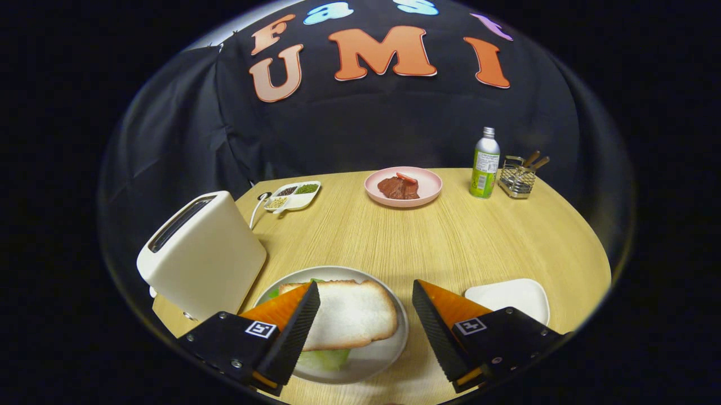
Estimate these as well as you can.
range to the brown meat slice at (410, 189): 45.7 cm.
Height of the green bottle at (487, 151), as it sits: 19.6 cm.
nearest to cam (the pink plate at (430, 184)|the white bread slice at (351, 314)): The white bread slice.
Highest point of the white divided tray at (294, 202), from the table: 2.4 cm.
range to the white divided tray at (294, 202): 47.5 cm.
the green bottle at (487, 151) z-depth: 33.3 cm.
